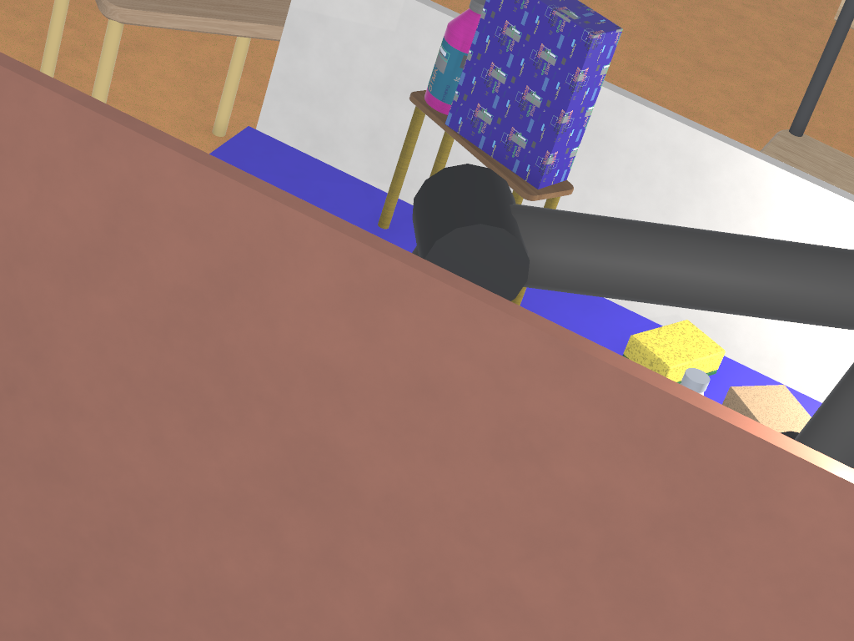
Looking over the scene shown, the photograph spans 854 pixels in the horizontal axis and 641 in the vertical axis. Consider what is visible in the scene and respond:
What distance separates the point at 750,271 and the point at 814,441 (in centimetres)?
23.8

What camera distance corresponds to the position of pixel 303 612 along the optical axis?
187.2cm

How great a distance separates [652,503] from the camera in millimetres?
1676

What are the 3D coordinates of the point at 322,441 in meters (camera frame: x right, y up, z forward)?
(-0.091, -0.105, 1.783)

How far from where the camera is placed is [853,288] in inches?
80.34

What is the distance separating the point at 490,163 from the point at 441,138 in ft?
0.917

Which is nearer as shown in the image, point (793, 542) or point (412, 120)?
point (793, 542)

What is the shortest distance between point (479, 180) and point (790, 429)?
69.5 cm

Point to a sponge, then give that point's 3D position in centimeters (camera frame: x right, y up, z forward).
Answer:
(675, 350), at (31.6, -3.9, 260.9)

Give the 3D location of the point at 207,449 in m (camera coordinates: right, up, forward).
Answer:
(-0.197, -0.115, 1.838)

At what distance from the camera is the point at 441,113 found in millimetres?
2619

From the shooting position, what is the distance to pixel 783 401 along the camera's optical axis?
2.581m

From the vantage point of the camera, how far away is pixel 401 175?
2.685 m

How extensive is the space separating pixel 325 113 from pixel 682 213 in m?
0.525

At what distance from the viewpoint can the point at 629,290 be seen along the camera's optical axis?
6.661 ft

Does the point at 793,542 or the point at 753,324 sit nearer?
the point at 793,542

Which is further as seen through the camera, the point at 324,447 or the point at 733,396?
the point at 733,396

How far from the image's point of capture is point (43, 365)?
1874mm
